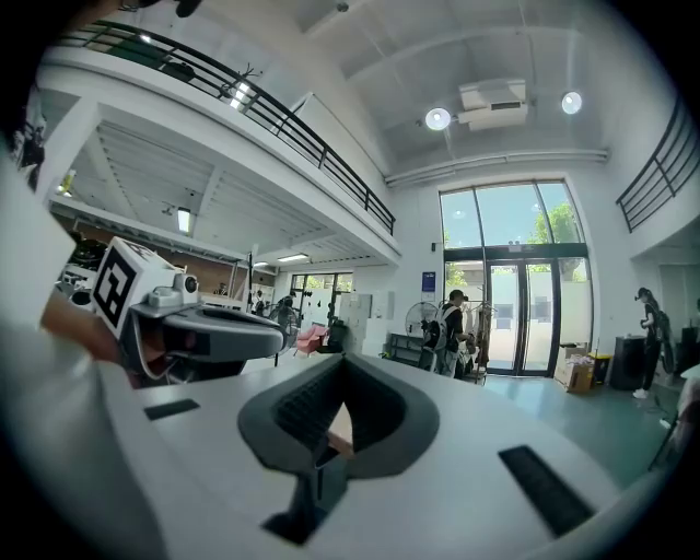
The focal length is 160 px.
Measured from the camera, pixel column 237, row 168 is 135.3 centimeters away.
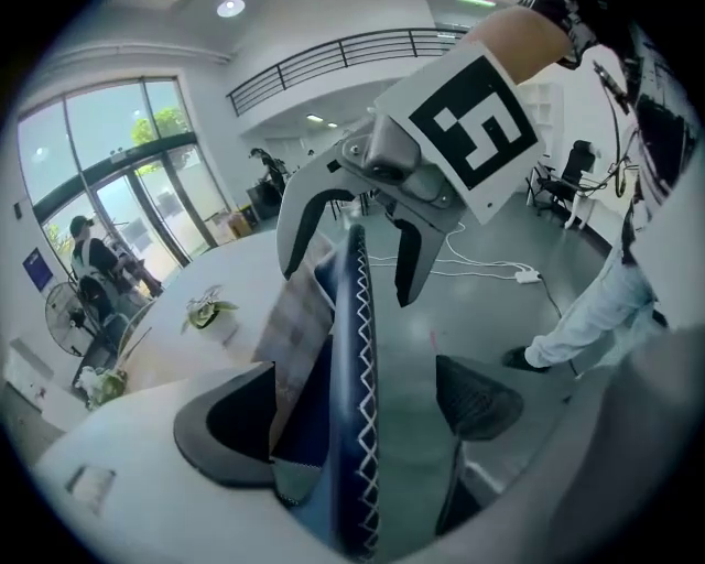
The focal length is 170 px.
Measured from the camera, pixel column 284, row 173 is 361.9 centimeters away.
